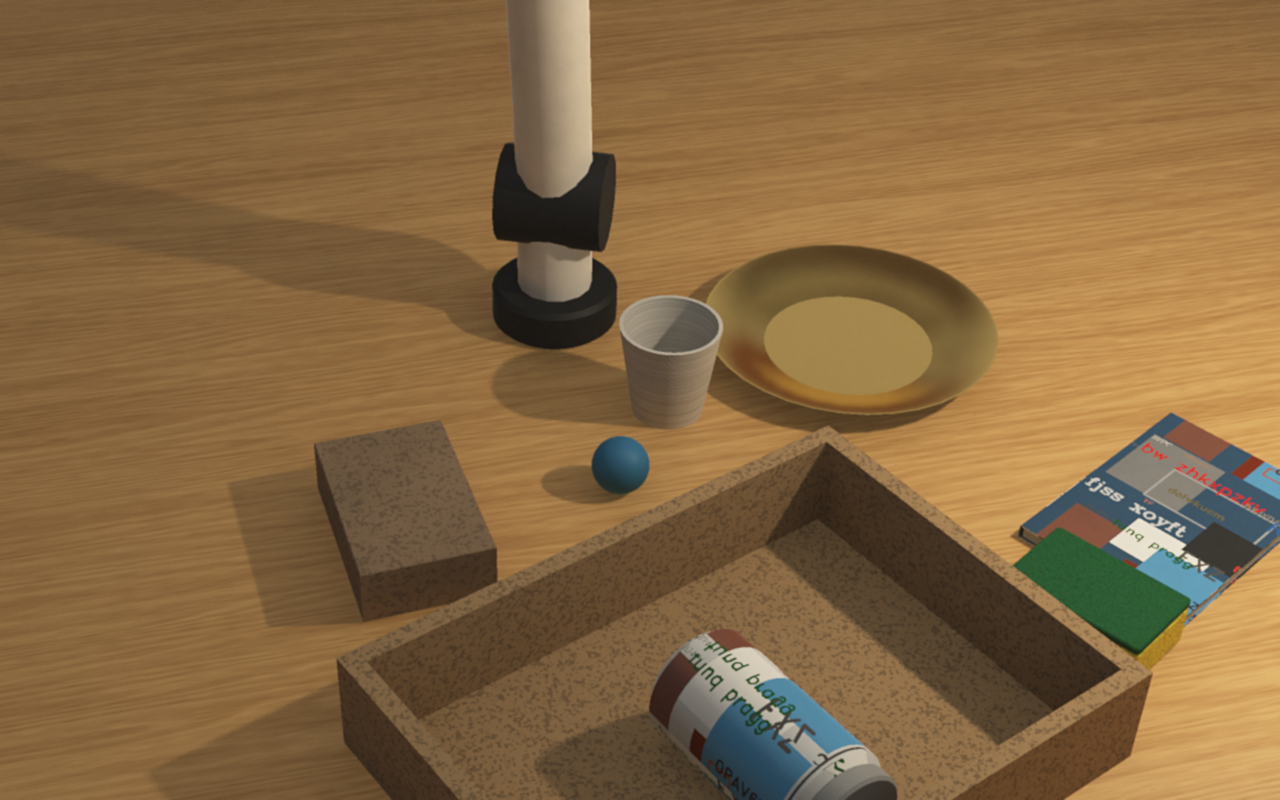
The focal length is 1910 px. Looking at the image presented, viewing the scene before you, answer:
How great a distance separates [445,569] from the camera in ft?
4.236

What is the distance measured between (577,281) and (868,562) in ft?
1.156

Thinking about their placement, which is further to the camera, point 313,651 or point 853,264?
point 853,264

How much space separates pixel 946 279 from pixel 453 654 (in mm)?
609

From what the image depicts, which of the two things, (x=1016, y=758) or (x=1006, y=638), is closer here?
(x=1016, y=758)

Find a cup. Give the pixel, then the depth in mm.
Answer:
(669, 376), 1432 mm

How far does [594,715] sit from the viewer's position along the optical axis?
4.035ft

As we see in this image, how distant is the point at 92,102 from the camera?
1852 millimetres

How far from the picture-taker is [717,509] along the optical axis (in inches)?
51.45

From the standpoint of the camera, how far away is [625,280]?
1.635 metres

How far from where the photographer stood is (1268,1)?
2114 mm

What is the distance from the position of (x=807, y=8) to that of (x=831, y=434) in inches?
33.12

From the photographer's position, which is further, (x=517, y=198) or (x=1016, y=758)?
(x=517, y=198)

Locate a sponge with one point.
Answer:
[1108,595]

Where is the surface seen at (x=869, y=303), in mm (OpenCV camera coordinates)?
(193, -81, 1612)

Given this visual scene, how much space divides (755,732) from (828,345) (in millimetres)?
506

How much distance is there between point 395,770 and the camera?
1.148 metres

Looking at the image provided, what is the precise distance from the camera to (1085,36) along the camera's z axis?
2.032 m

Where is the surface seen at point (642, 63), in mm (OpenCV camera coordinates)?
(3, -343, 1952)
